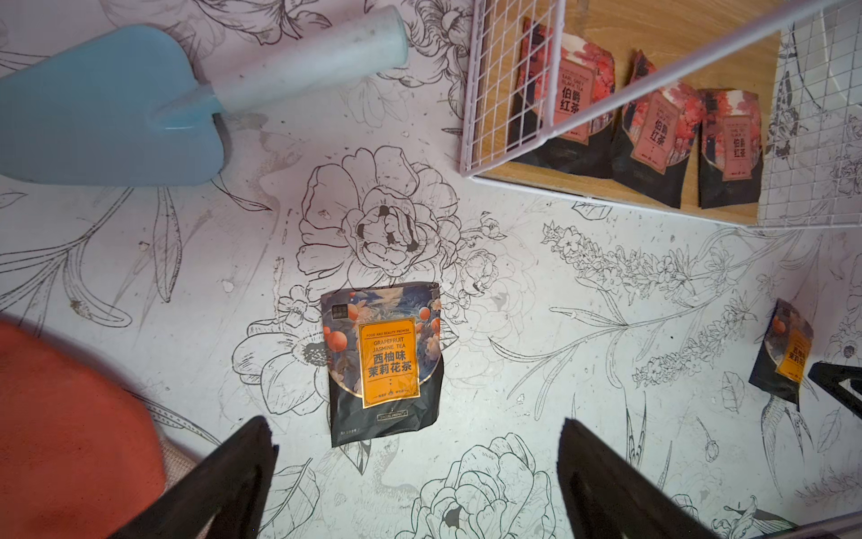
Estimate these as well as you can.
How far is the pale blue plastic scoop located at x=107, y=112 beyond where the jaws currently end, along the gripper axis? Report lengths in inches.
4.0in

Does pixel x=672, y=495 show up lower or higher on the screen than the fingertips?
lower

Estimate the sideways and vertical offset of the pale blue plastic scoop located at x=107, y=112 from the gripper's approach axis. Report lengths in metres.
0.151m left; 0.084m up

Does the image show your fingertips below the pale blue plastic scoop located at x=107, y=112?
yes

